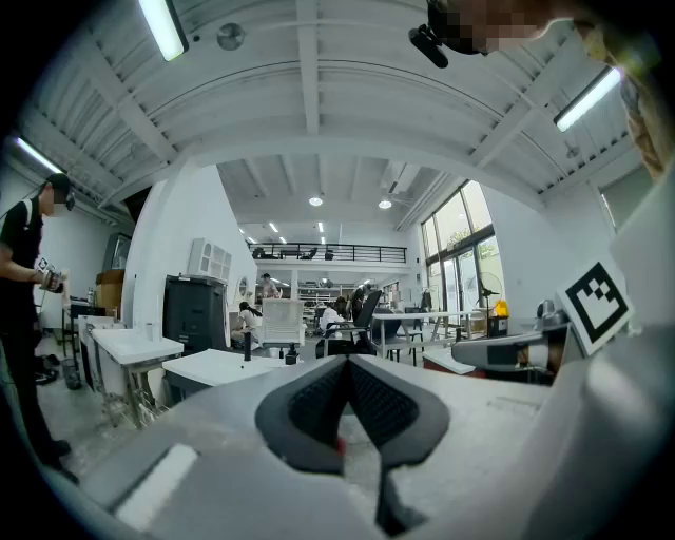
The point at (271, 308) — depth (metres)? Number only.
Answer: 1.54
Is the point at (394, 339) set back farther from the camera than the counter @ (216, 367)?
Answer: yes
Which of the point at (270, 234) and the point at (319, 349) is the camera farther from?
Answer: point at (270, 234)
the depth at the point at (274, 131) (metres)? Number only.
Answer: 1.17
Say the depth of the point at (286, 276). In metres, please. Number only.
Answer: 6.45
